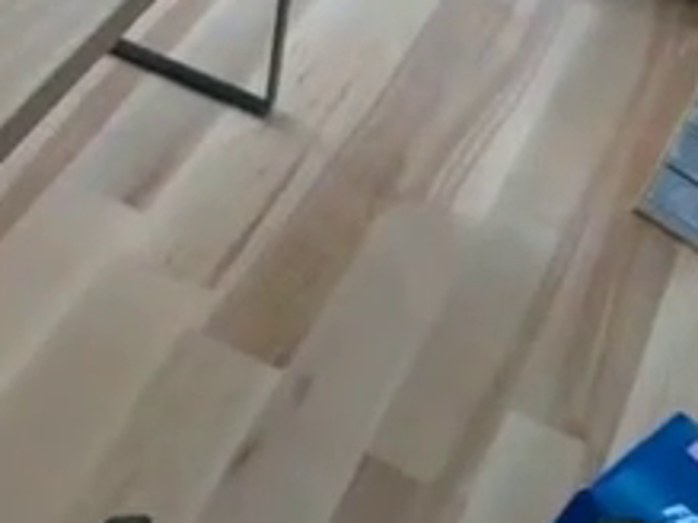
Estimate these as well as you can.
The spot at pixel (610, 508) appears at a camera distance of 26.3 cm.
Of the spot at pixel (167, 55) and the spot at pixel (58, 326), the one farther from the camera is the spot at pixel (167, 55).
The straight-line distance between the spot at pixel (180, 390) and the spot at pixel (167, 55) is 19.7 cm.
